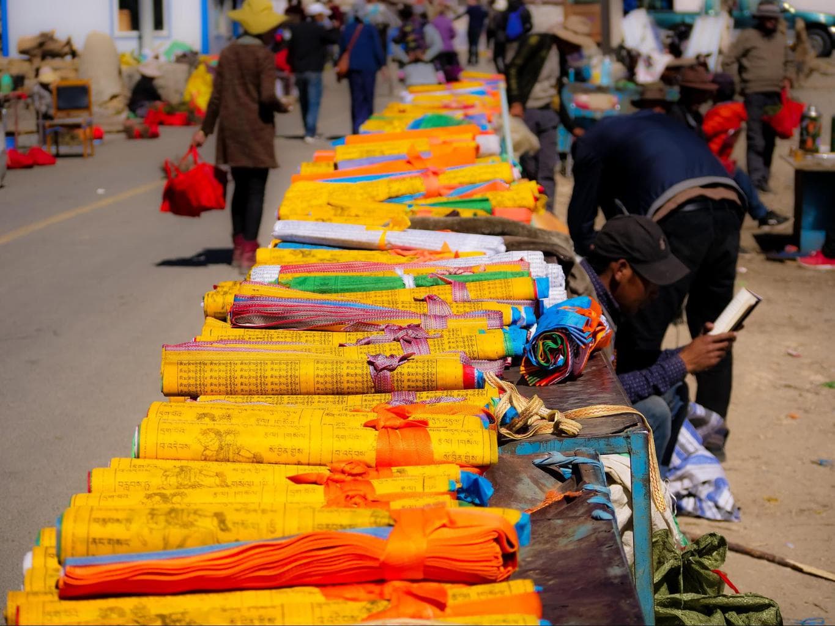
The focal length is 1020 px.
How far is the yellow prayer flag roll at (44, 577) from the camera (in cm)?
193.5
